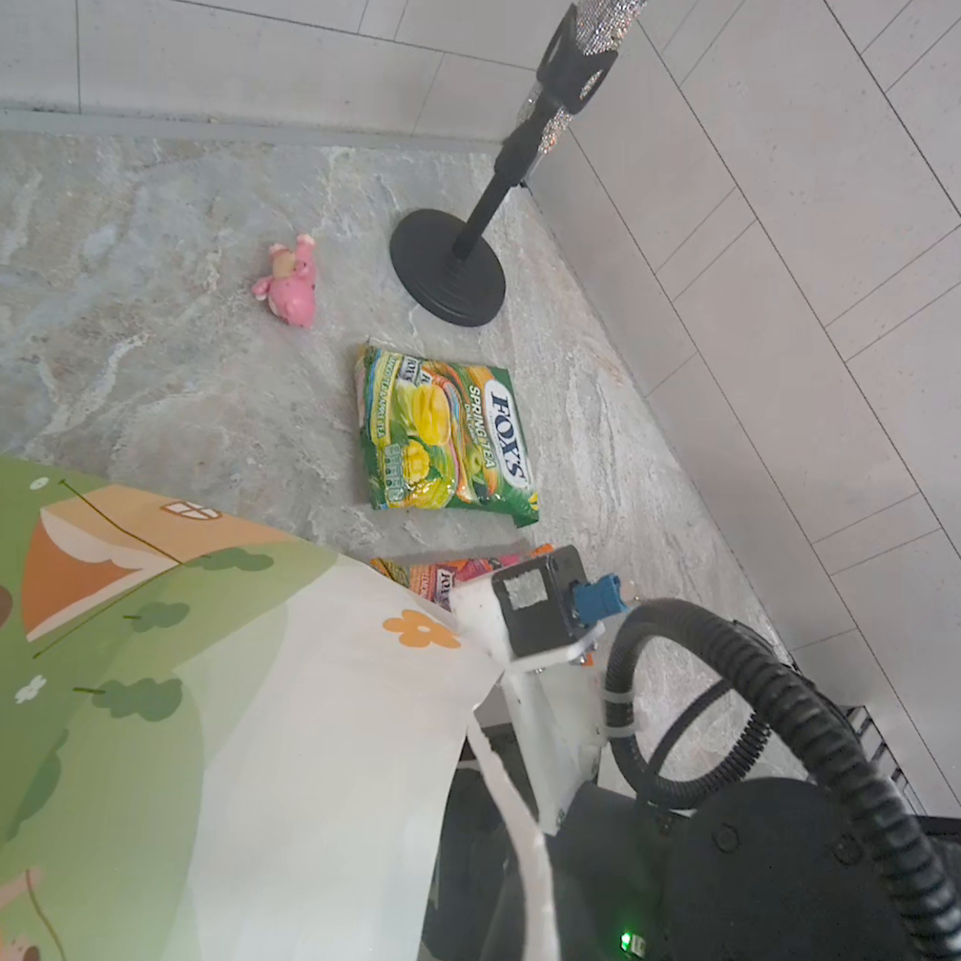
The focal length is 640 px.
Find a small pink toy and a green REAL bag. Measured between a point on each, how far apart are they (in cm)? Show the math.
Small pink toy: at (289, 289), depth ≈ 47.7 cm
Green REAL bag: at (442, 420), depth ≈ 50.4 cm
Offset across the image ≈ 14.1 cm
Depth offset = 50.4 - 47.7 = 2.7 cm
Distance = √(offset across the image² + depth offset²) = √(14.1² + 2.7²) = 14.4 cm
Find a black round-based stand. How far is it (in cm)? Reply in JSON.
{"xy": [461, 289], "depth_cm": 60.0}
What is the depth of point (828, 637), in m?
0.73
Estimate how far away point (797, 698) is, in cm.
11.3
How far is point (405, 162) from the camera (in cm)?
64.3
